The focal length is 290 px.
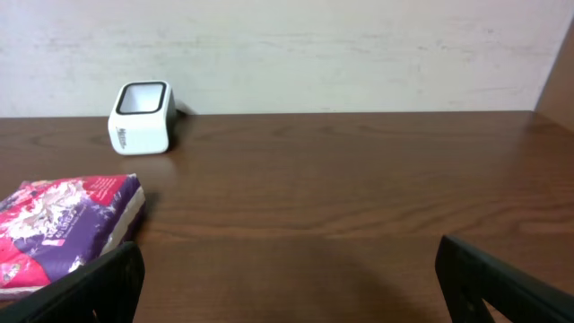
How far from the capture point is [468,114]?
60.0 centimetres

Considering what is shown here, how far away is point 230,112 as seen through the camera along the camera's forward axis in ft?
2.02

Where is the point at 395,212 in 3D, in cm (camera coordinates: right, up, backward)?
(13.5, -6.3, -35.0)

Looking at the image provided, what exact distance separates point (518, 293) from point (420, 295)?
22.7 cm

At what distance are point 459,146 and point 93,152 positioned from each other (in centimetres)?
61.3

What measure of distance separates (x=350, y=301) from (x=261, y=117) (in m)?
0.41

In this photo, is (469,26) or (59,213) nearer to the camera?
(59,213)

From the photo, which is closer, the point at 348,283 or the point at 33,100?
the point at 348,283

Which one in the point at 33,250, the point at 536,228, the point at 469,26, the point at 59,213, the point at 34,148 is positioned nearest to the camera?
the point at 33,250

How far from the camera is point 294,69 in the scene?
0.57m

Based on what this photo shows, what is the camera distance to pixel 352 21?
0.53 meters

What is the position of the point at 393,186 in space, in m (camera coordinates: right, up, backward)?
(0.148, -0.035, -0.395)

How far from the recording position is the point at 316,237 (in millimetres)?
318

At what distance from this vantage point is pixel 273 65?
566mm

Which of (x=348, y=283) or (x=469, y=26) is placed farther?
(x=469, y=26)

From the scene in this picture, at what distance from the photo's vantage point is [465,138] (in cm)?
50.7

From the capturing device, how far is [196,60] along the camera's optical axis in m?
0.56

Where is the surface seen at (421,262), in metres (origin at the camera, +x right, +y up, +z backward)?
(0.136, -0.101, -0.287)

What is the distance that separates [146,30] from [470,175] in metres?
0.59

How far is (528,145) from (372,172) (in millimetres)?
294

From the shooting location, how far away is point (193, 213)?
13.99 inches

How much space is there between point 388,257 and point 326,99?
1.251ft

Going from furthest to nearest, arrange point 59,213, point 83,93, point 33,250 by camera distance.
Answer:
point 83,93 → point 59,213 → point 33,250
